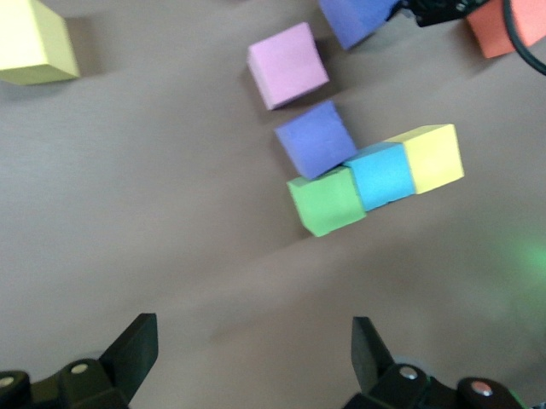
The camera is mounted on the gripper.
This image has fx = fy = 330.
<question>How much farther into the scene does the spot at (464, 330) lie than the spot at (135, 86) (centimeters)?</question>
<answer>From the viewpoint, the spot at (464, 330) is farther than the spot at (135, 86) by approximately 11.4 cm.</answer>
<question>Okay, how far behind the spot at (315, 136) does the spot at (413, 246) sit (centimeters)?</question>
<answer>The additional distance from the camera to the spot at (413, 246), beyond the spot at (315, 136), is 10.2 cm.</answer>
<question>what is distance of the spot at (180, 341) to the camera
(in centimeters)</question>
<answer>The camera sees the spot at (180, 341) at a depth of 43.2 cm.</answer>
<question>What distance separates the spot at (519, 66) from the camera (centimeters)?</question>
<answer>The camera's distance to the spot at (519, 66) comes out to 41.3 cm.</answer>
<question>Tell me if the spot at (53, 383) is nearer to the camera than 6 cm. Write 1 for yes and 0 for no.</question>
<answer>0</answer>
<question>Determine the distance from the spot at (519, 66) to the spot at (180, 341). (in centimeters)</question>
<answer>Going straight from the spot at (519, 66) to the spot at (180, 341) covers 55.9 cm.</answer>
